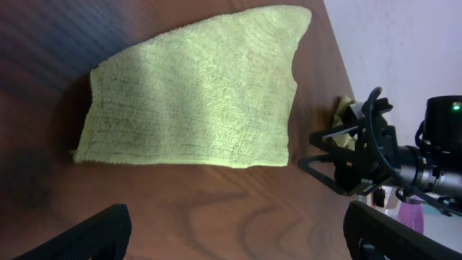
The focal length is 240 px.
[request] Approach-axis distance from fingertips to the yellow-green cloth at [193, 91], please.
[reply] That'd be 111 mm.
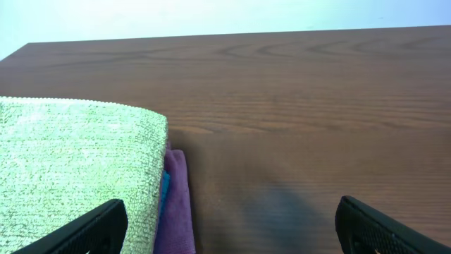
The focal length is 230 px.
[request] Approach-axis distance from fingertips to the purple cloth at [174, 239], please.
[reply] That'd be 63 mm.
